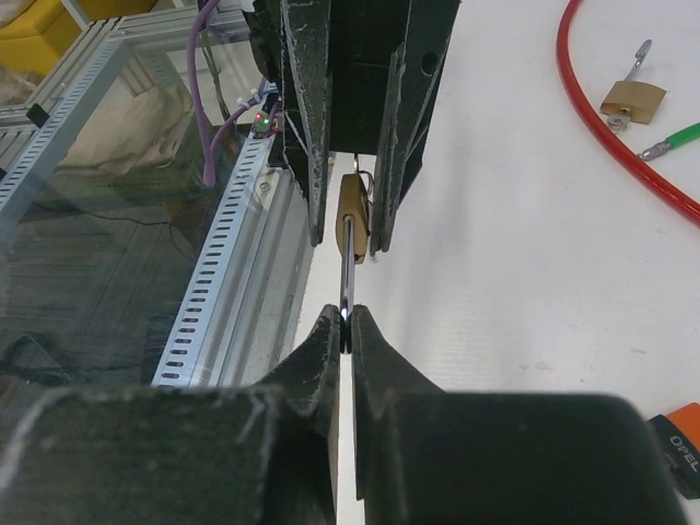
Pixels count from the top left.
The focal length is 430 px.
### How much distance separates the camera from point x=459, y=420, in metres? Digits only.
0.033

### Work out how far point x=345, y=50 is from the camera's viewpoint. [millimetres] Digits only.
196

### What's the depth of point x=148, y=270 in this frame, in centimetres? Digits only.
45.8

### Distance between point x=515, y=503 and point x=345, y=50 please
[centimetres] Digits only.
20.3

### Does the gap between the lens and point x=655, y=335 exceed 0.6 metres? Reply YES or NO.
NO

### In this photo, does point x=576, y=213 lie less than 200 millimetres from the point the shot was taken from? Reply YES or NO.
NO

